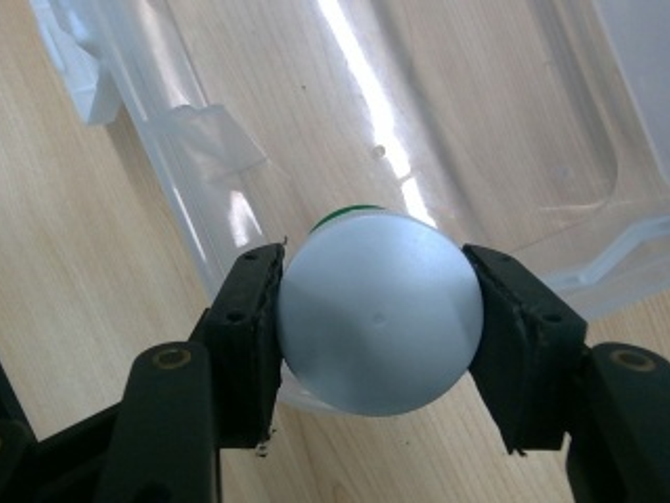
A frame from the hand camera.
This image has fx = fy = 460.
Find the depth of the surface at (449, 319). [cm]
8.5
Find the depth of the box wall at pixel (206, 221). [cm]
22.7
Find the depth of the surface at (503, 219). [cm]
22.7
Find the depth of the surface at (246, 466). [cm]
23.2
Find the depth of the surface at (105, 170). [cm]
22.7
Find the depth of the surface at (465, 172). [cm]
22.6
